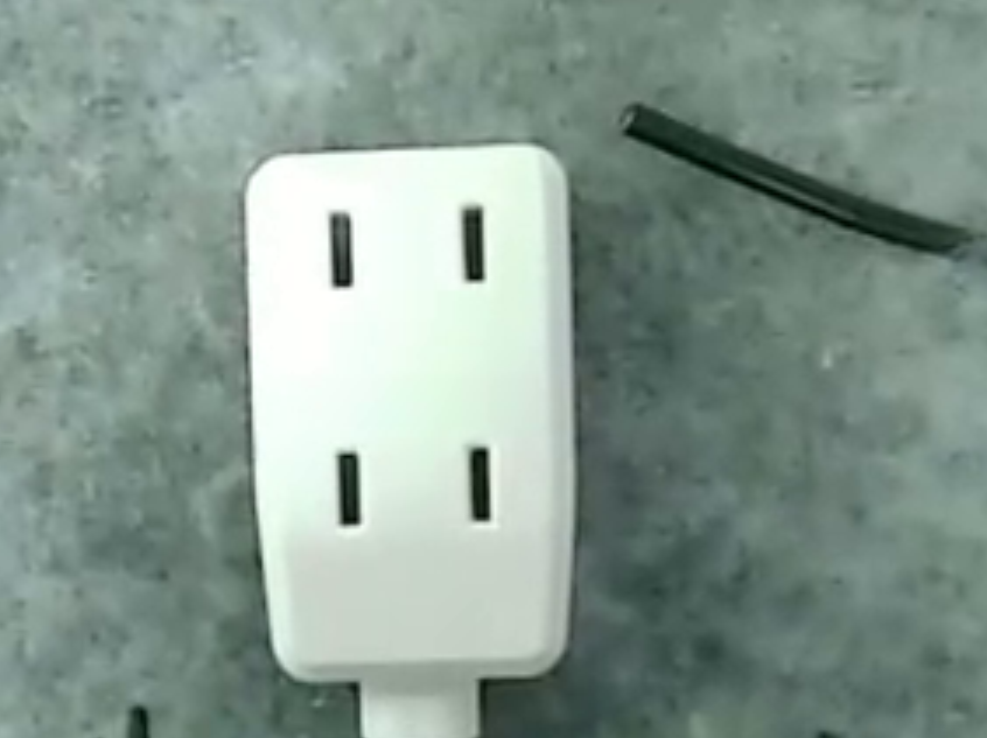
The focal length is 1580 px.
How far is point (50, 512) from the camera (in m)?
0.165
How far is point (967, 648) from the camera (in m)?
0.164
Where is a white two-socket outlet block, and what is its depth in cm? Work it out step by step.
Position in the image: (411, 396)
Edges: (254, 454), (576, 444)
Apparent size = √((576 − 254)² + (454 − 444)²) = 322 px
Real size ≈ 2.9 cm
Depth = focal length × real size ÷ apparent size = 1580 × 2.9 ÷ 322 = 14.2 cm
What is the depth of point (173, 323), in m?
0.168
